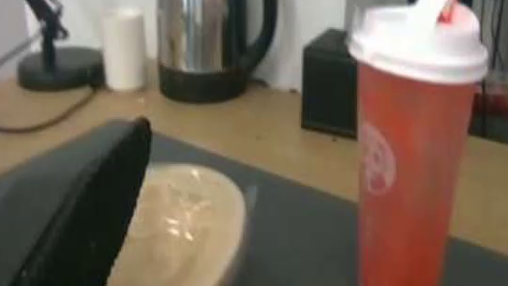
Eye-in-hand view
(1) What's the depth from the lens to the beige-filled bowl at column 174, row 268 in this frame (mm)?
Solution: 373 millimeters
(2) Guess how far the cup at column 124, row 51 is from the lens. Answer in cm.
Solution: 74.8 centimeters
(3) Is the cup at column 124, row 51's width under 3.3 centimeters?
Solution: no
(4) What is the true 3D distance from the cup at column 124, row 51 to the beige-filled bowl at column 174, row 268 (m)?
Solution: 0.459 meters
